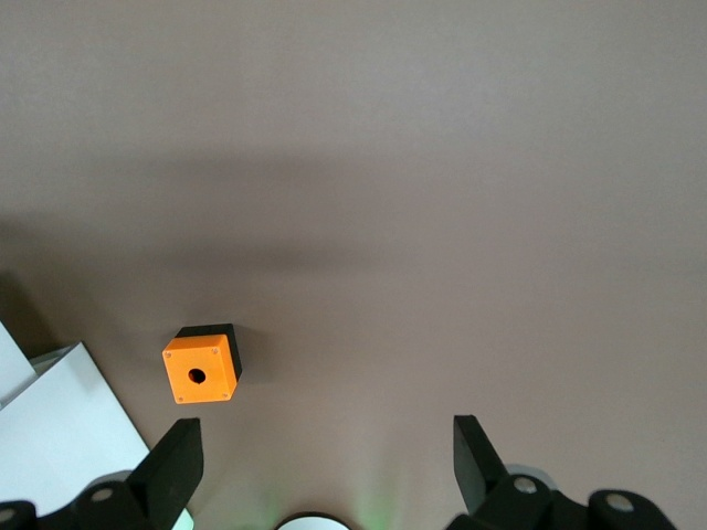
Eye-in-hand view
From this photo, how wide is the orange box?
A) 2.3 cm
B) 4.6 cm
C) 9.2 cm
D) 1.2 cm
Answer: C
